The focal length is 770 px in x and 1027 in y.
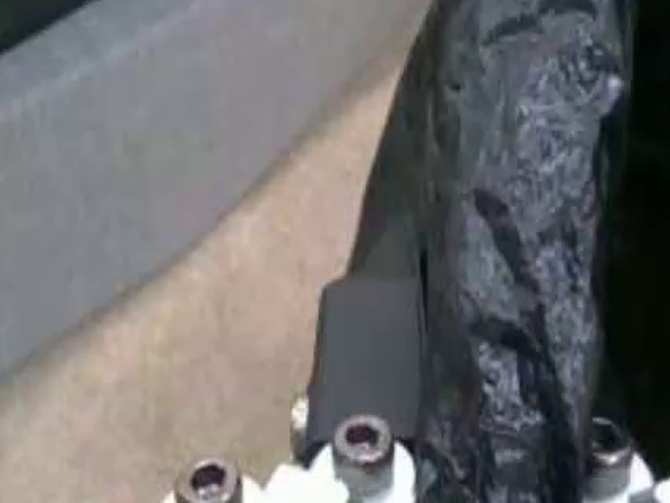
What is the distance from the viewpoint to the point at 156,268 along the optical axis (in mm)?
617

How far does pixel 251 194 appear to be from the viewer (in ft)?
2.235

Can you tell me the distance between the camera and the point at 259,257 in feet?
2.132

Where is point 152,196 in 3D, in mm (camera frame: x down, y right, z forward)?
(-31, -134, 578)

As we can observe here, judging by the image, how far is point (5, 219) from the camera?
1.596 ft

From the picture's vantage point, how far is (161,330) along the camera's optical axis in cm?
60.0

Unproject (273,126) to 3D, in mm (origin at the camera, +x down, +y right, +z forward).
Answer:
(-80, -51, 663)

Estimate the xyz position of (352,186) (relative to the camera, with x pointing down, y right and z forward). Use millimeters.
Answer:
(-44, 17, 701)

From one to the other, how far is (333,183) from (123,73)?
246 mm

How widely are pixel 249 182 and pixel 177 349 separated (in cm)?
13.3

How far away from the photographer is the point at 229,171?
63.9 cm

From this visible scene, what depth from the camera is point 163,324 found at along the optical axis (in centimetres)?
60.2

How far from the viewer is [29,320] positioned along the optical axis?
1.783 feet

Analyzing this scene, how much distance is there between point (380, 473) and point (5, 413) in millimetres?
512

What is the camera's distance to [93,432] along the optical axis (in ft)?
1.797

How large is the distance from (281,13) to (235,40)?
0.171 feet
